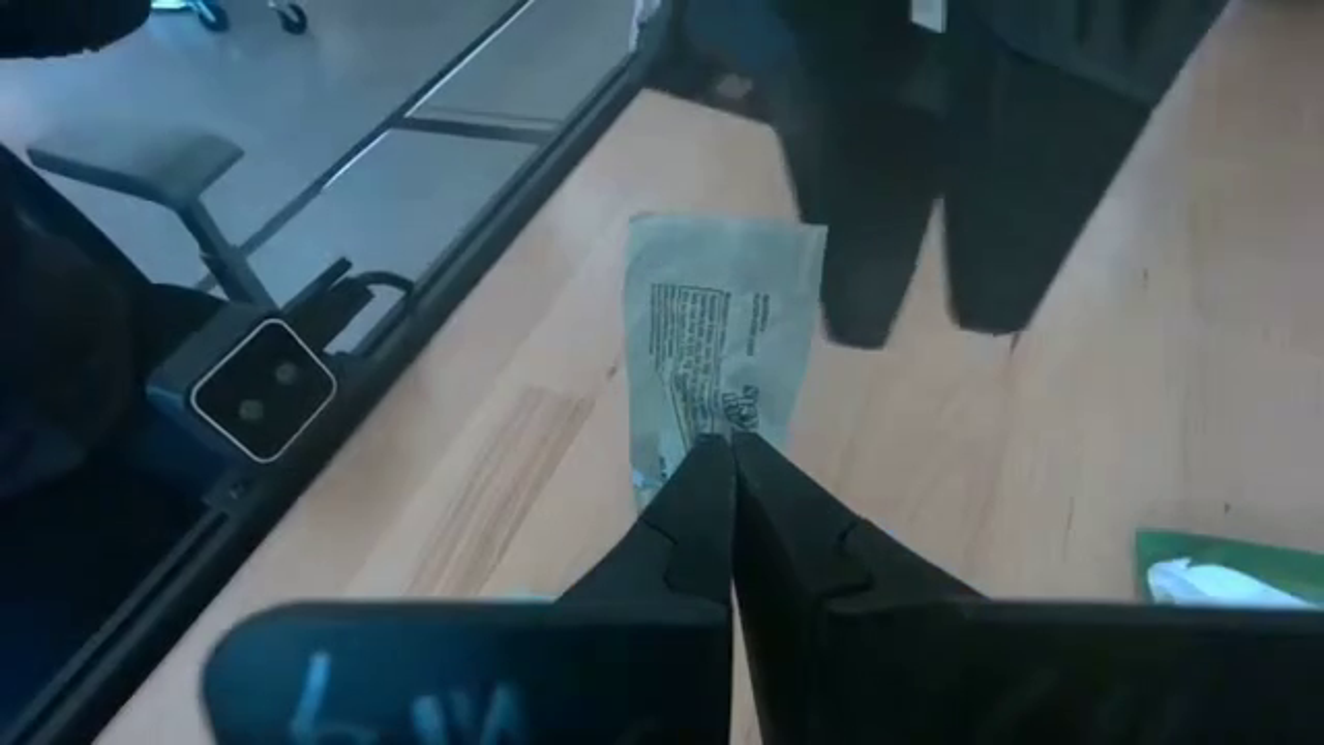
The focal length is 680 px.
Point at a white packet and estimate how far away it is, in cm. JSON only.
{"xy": [725, 272], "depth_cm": 11.6}
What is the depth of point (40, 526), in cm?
58.3
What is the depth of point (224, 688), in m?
0.04
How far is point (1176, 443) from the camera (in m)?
0.21
